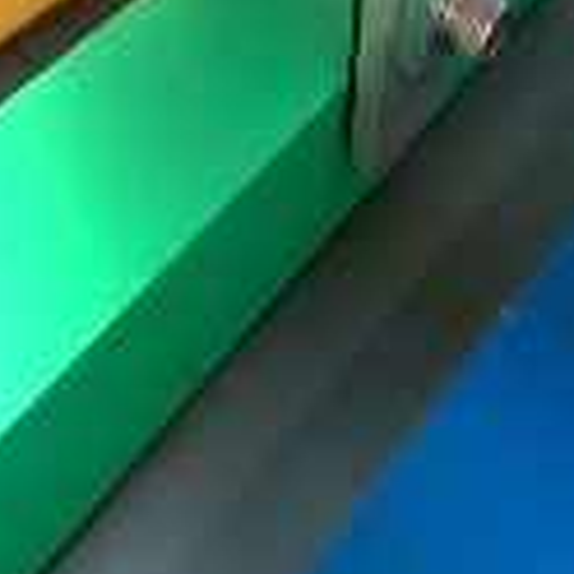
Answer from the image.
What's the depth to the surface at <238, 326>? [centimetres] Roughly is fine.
From the lens, the surface at <238, 326> is about 15 cm away.

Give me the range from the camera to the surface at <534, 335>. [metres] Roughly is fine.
The estimated depth of the surface at <534, 335> from the camera is 0.11 m.

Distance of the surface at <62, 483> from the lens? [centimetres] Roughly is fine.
The surface at <62, 483> appears at a camera distance of 13 cm.

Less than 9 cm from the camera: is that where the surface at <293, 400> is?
No

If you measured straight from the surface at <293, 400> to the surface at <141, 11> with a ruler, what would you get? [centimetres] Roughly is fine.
Going straight from the surface at <293, 400> to the surface at <141, 11> covers 7 cm.

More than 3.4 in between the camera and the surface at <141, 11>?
Yes

